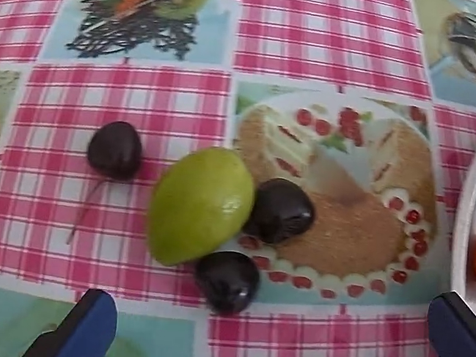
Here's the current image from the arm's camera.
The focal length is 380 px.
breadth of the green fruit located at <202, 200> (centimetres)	4.7
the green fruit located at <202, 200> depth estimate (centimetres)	13.9
